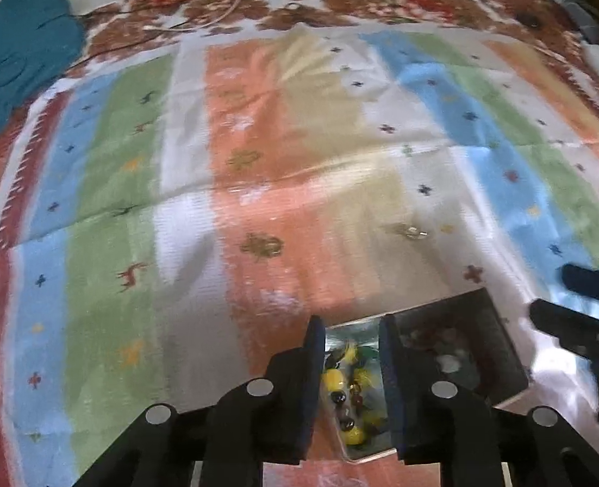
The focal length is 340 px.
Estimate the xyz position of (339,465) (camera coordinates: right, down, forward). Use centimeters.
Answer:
(2.5, 16.9, 21.2)

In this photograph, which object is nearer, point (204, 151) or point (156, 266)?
point (156, 266)

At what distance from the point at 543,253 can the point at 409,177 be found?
0.19 metres

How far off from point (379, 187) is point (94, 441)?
387mm

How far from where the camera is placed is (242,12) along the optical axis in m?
0.64

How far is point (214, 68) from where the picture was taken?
500mm

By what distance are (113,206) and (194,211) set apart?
111mm

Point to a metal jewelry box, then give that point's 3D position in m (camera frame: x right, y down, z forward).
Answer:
(495,317), at (0.143, 0.055, 0.212)

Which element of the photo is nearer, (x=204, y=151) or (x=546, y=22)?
(x=204, y=151)

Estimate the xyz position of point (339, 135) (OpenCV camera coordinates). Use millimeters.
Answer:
(49, -136, 404)

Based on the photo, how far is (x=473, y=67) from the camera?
21.37 inches

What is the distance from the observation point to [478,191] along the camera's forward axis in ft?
1.18

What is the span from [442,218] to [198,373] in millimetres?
286

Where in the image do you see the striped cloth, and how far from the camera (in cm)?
[291, 148], 39.3 cm

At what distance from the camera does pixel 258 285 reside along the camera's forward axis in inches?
11.74

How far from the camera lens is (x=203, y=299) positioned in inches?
11.25

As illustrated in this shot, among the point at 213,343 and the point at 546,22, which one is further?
the point at 546,22

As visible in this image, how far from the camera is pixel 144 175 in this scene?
0.37 m

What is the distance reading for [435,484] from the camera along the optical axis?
0.628ft

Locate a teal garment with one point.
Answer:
(14, 56)
